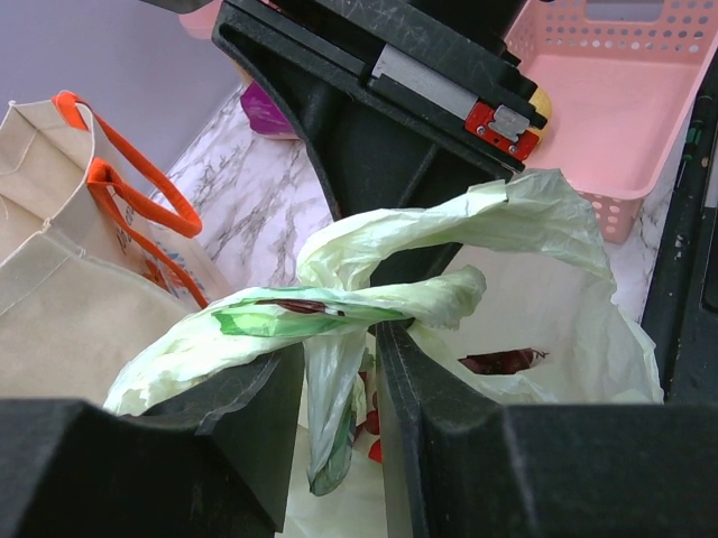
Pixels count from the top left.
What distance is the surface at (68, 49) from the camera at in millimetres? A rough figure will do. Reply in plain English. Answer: 586 millimeters, roughly.
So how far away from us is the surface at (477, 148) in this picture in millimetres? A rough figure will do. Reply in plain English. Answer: 125 millimeters.
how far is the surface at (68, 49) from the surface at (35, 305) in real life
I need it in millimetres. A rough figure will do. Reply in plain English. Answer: 467 millimeters or so.
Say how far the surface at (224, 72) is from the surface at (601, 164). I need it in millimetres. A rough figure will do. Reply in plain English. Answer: It's about 662 millimeters.
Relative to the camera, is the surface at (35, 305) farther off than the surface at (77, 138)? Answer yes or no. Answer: No.
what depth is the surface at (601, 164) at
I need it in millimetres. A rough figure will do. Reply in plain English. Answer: Looks like 475 millimeters.
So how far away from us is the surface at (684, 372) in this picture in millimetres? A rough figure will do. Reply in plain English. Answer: Around 350 millimeters.
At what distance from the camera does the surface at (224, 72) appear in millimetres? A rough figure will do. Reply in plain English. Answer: Maybe 806 millimeters.
